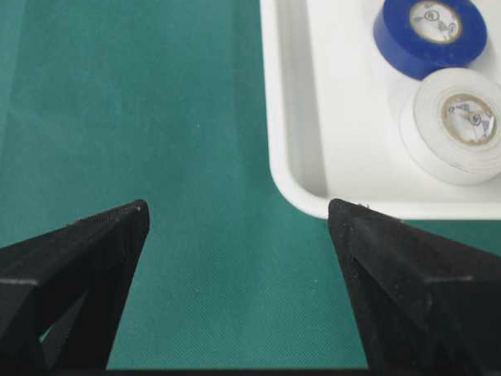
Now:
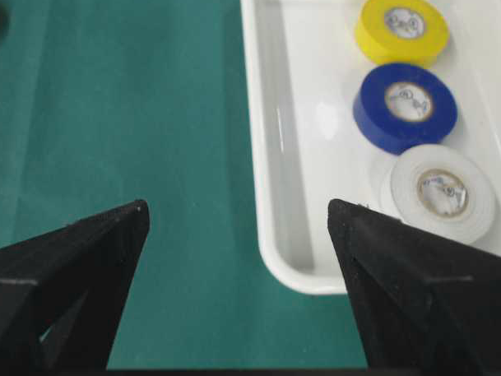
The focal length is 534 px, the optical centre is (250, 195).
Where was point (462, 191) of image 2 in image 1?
[490, 119]
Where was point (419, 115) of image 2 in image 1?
[446, 38]
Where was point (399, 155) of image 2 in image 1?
[423, 78]
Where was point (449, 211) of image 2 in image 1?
[476, 139]
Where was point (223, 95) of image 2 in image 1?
[232, 10]
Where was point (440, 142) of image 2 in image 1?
[467, 66]
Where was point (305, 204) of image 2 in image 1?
[320, 129]
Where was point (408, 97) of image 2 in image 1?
[433, 19]
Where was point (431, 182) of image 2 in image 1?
[456, 109]
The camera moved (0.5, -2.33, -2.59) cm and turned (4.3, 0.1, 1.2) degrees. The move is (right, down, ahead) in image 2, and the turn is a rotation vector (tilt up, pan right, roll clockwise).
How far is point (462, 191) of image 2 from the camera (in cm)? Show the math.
In image 1: (490, 119)
Lens distortion: small
With the camera's turn undone = (490, 119) rotated by (-4.3, -0.1, -1.2) degrees = (486, 155)
Disparity in y = 155 − 191 = -36 px
Pixels from centre = 155 − 195 = -40 px
Depth = (focal length × move down − pixels from centre × move ahead) ÷ disparity = (534 × (-2.33) − (-40) × (-2.59)) ÷ (-36) = (-1244.22 − 103.6) ÷ (-36) = -1347.82 ÷ (-36) = 37.4 cm
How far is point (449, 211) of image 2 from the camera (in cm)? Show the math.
In image 1: (476, 139)
Lens distortion: small
With the camera's turn undone = (476, 139) rotated by (-4.3, -0.1, -1.2) degrees = (473, 175)
Disparity in y = 175 − 211 = -36 px
Pixels from centre = 175 − 195 = -20 px
Depth = (focal length × move down − pixels from centre × move ahead) ÷ disparity = (534 × (-2.33) − (-20) × (-2.59)) ÷ (-36) = (-1244.22 − 51.8) ÷ (-36) = -1296.02 ÷ (-36) = 36.0 cm
